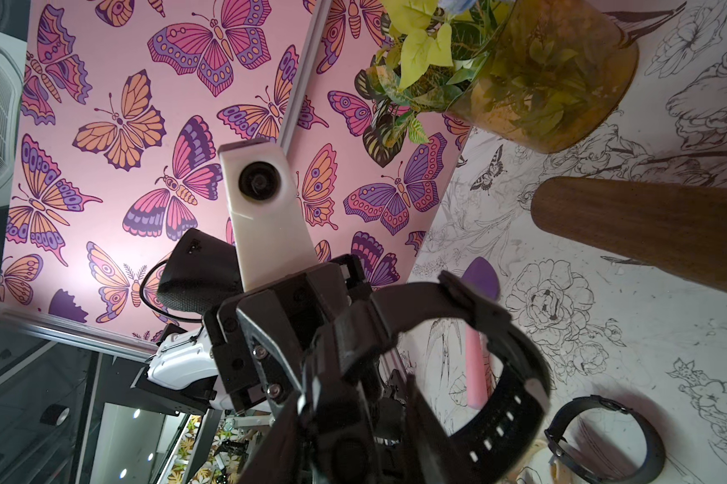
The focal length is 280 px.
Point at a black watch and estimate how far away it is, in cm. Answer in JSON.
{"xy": [584, 403], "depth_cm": 24.7}
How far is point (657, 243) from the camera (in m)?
0.177
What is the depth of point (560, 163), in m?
0.371
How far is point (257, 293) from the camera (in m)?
0.154
